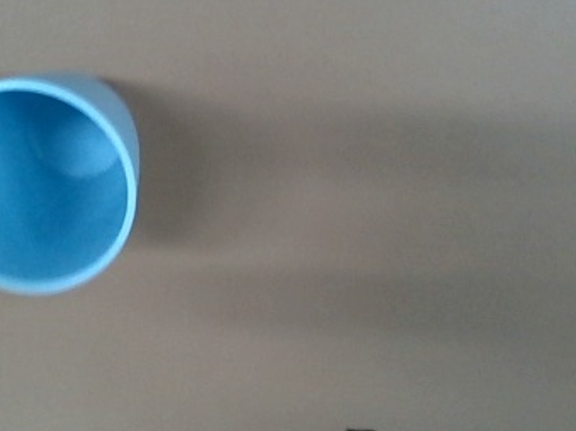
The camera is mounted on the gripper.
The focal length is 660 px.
**Could you check if the spot at (x=420, y=5) is closer to the camera than 0.5m? Answer yes or no.**
Yes.

**Camera-to-spot at (x=4, y=211) range? Give it in meters. Round it. Just the number.**
0.28

**How far off is the spot at (x=196, y=321) from the cup at (x=29, y=187)? Give it in meters. Round it. Just the number.**
0.11

**The spot at (x=4, y=211) from the spot at (x=420, y=5), distance? Give it in meters. Round it. Just the number.**
0.21

**Of the two, the cup at (x=29, y=187) and the spot at (x=196, y=321), which one is farther back?**
spot at (x=196, y=321)

